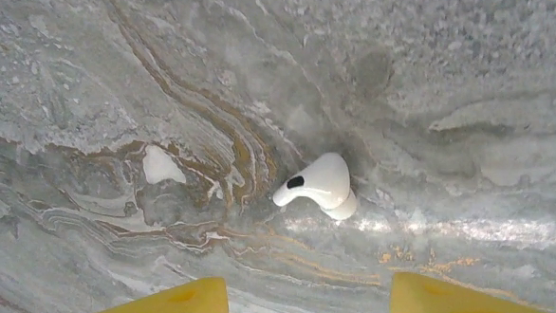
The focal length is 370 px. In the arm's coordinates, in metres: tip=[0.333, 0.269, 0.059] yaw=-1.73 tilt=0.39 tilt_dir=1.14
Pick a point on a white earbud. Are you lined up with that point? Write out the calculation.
White earbud: pixel (324, 181)
Where the gripper would land: (352, 217)
Offset right in the picture ≈ -0.006 m
Offset up in the picture ≈ 0.017 m
Picture right, in the arm's axes = (cos(yaw), sin(yaw)) = (cos(-1.73), sin(-1.73)) = (-0.159, -0.987)
Picture up, in the arm's axes = (-sin(yaw), cos(yaw)) = (0.987, -0.159)
Move = offset right * picture right + offset up * picture up = -0.006 * (-0.159, -0.987) + 0.017 * (0.987, -0.159) = (0.018, 0.003) m
Goal = tip + move = (0.333, 0.269) + (0.018, 0.003) = (0.351, 0.272) m
Length of the move = sqrt(0.018^2 + 0.003^2) = 0.018 m
Lined up (within 0.02 m)? 0.018 < 0.02, so yes
